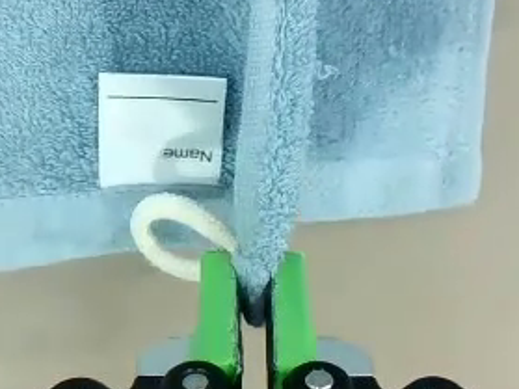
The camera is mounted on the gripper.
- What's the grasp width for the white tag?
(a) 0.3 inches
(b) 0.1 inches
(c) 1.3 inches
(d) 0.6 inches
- (c) 1.3 inches
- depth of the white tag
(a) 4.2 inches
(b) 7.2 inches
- (b) 7.2 inches
